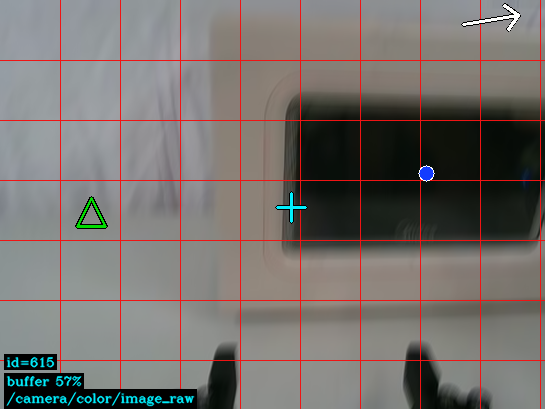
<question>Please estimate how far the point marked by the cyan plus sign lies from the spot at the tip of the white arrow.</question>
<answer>538 millimeters.</answer>
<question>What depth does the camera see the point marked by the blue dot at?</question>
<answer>342 millimeters.</answer>
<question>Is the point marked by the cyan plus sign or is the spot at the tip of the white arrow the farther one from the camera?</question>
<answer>The spot at the tip of the white arrow.</answer>
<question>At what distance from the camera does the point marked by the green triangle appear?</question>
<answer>692 millimeters.</answer>
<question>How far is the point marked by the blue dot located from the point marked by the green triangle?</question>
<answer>536 millimeters.</answer>
